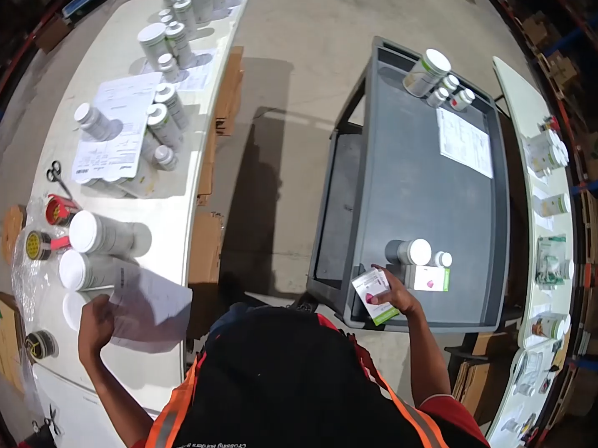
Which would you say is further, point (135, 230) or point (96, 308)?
point (135, 230)

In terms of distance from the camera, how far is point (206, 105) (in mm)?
711

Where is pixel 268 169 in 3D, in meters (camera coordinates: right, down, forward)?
(-0.170, -0.312, 1.426)

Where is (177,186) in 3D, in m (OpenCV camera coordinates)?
(-0.341, -0.109, 0.663)

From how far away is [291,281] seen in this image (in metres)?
1.390

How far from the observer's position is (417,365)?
1.446ft

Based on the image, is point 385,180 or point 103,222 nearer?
point 103,222

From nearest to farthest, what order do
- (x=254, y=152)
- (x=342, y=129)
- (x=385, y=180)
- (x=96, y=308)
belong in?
(x=96, y=308), (x=385, y=180), (x=342, y=129), (x=254, y=152)

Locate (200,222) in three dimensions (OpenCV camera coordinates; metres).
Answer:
(-0.382, -0.006, 0.948)

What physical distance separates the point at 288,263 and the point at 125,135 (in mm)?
1081

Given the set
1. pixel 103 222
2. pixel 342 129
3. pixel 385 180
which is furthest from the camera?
pixel 342 129

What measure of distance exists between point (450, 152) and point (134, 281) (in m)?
1.028

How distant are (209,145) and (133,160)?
444 mm

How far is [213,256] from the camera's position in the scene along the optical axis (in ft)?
3.268

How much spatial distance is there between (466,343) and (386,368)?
66.7cm

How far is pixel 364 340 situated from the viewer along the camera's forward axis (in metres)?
1.493

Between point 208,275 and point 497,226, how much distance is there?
116.6 cm

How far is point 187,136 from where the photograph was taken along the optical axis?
687 mm

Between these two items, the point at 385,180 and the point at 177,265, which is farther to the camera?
the point at 385,180

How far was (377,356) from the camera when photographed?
54.91 inches

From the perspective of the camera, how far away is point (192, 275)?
3.026ft

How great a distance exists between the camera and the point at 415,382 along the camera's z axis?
41.9 centimetres

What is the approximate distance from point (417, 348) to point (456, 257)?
1.501ft
